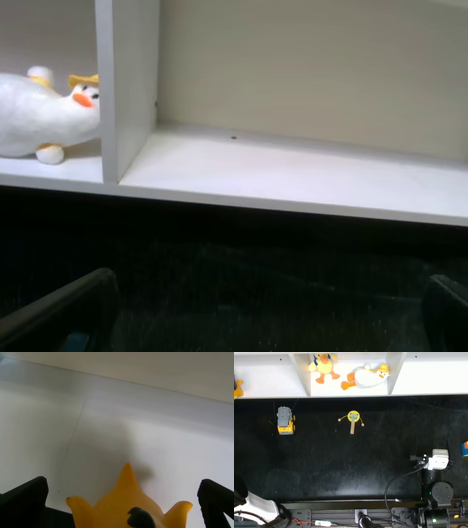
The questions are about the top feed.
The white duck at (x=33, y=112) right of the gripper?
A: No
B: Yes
A
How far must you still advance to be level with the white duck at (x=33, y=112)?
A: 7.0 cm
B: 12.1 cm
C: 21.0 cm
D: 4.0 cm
C
